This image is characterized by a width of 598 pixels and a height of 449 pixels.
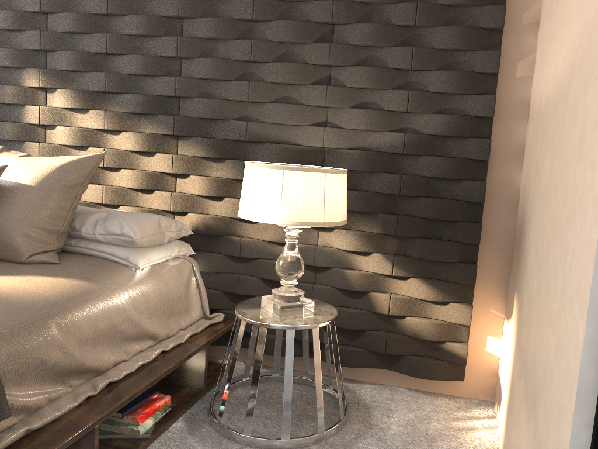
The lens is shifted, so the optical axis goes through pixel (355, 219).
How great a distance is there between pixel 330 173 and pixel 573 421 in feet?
4.12

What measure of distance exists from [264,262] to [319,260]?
29 cm

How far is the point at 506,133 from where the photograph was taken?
2450 mm

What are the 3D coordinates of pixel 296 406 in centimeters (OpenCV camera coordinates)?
(-27, 86, 237)

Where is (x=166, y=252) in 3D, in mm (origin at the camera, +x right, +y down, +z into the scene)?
(-906, 160, 2456)

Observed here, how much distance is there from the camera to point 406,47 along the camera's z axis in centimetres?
241

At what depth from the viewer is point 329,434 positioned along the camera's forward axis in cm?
212

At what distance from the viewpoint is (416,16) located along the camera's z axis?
2.39 metres

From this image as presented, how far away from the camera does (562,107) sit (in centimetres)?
156

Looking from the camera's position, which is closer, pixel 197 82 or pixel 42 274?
pixel 42 274

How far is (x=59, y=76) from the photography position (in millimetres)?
2777

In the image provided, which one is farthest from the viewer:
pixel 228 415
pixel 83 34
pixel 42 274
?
pixel 83 34

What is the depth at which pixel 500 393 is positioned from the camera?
238 cm

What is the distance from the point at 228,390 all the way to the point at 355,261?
0.86 meters

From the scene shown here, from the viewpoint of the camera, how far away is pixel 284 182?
1.97m

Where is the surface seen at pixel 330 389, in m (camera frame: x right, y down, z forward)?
(-0.12, 0.83, 2.51)

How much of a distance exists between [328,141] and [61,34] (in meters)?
1.58

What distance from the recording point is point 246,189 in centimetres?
206

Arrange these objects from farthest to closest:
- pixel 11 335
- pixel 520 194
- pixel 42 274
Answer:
pixel 520 194
pixel 42 274
pixel 11 335

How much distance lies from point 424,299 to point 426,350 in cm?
27

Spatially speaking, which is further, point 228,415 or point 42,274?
point 228,415

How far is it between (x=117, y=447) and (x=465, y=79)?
82.4 inches

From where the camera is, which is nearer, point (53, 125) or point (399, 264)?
point (399, 264)
